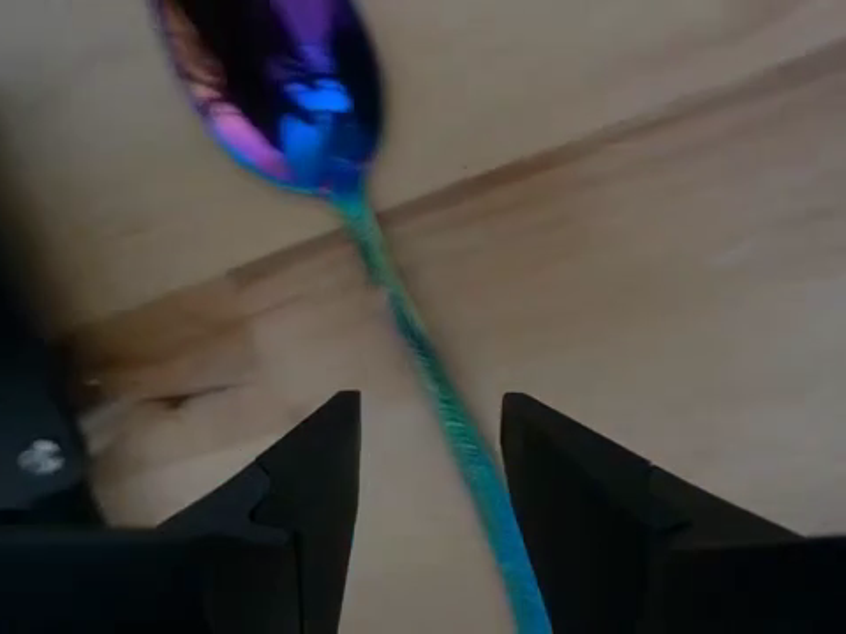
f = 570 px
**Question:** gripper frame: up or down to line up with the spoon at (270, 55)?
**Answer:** up

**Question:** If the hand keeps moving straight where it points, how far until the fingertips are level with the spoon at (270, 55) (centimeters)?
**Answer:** 4.5

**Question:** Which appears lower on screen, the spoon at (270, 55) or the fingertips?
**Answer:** the fingertips

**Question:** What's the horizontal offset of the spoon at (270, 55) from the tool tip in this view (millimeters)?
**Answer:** left: 36

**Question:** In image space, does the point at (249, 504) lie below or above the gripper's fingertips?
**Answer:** below

